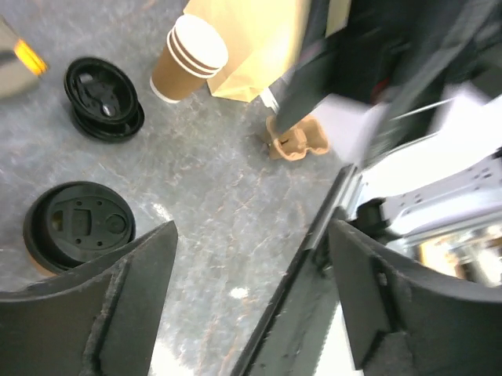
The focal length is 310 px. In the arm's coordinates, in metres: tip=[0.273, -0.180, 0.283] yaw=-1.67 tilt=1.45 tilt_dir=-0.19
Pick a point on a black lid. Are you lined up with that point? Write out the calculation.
Black lid: pixel (79, 221)
Spot straight below the gripper: (100, 308)
Error right in the picture ≈ -0.057 m
Error up in the picture ≈ 0.050 m
Picture right, in the arm's axes = (cos(yaw), sin(yaw)) = (cos(-1.67), sin(-1.67)) = (-0.099, -0.995)
Picture up, in the arm's axes = (-sin(yaw), cos(yaw)) = (0.995, -0.099)
Move = error right * picture right + error up * picture up = -0.057 * (-0.099, -0.995) + 0.050 * (0.995, -0.099) = (0.055, 0.052) m
Goal = tip + move = (0.273, -0.180) + (0.055, 0.052) = (0.328, -0.128) m
Length of the move = sqrt(0.055^2 + 0.052^2) = 0.076 m
Lined up (within 0.02 m)? 0.076 >= 0.02, so no
